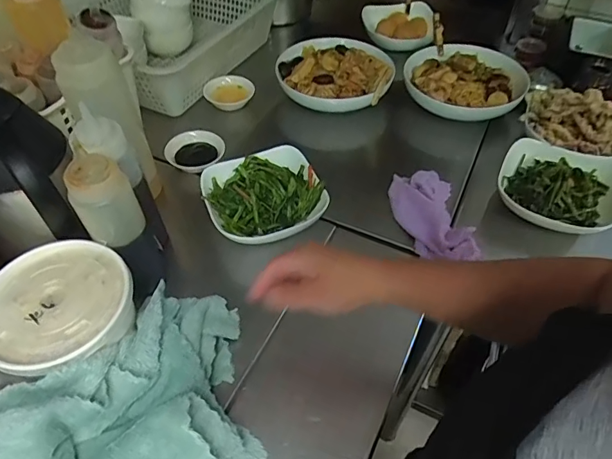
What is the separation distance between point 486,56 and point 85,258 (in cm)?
72.7

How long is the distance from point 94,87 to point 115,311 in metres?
0.248

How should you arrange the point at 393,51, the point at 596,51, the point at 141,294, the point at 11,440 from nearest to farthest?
the point at 11,440
the point at 141,294
the point at 596,51
the point at 393,51

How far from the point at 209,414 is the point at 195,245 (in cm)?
32.0

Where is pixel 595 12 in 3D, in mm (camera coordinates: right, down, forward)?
(508, -380, 788)

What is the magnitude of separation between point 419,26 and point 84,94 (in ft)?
2.171

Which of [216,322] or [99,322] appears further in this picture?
[216,322]

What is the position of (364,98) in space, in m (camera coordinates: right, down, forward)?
(0.096, -0.215, 0.738)

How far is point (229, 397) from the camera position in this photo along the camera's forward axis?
17.96 inches

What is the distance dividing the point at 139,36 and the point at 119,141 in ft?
1.424

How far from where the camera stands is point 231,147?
32.68 inches

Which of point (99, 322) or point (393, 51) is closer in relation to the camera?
point (99, 322)

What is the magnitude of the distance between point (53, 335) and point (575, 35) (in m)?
0.896

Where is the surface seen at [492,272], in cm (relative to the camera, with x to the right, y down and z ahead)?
(15.3, 3.5, 36.7)

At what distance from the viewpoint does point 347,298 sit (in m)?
0.383

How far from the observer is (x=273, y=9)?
0.977m

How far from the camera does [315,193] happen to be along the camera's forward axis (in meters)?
0.595

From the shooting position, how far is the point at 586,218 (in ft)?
1.909

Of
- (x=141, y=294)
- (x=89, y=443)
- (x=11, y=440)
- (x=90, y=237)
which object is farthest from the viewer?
(x=141, y=294)

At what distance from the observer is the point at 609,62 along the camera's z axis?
724mm

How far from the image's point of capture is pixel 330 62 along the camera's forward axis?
77.7cm

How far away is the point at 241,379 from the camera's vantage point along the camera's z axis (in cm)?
46.9

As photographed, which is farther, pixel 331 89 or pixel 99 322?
pixel 331 89
